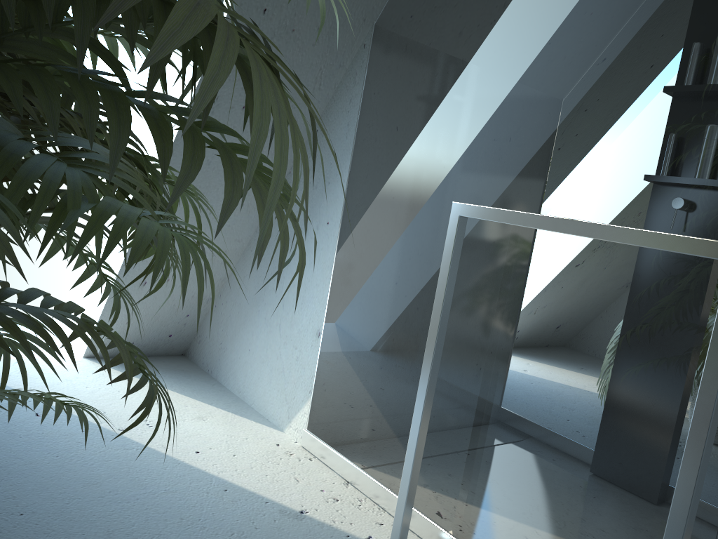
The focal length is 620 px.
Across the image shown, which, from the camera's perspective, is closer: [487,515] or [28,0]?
[28,0]

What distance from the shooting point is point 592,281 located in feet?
4.20

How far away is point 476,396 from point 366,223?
633 mm

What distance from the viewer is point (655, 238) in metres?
1.05

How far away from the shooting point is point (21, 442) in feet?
5.75

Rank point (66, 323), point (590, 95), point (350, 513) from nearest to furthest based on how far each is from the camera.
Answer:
point (66, 323) → point (590, 95) → point (350, 513)

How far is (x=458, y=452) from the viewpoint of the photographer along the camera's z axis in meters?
1.53

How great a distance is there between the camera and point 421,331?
1.66 m

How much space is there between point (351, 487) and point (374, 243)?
0.72 meters

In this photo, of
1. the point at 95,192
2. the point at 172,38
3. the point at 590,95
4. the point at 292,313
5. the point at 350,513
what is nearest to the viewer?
the point at 172,38

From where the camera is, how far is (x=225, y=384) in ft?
8.23

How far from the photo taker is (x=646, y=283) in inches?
46.9

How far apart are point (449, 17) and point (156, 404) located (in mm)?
1590

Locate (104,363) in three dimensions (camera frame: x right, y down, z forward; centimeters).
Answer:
(-104, 38, 254)

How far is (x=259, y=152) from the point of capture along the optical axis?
26 cm

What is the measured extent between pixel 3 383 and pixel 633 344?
1137 millimetres

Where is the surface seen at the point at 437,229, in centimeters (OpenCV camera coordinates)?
(21, -11, 163)

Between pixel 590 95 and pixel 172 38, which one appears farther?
pixel 590 95

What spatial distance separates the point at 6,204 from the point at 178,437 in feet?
5.54

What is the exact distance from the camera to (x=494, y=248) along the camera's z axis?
4.86 feet

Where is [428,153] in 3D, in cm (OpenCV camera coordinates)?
(19, -31, 168)

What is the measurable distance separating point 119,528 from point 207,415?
76cm
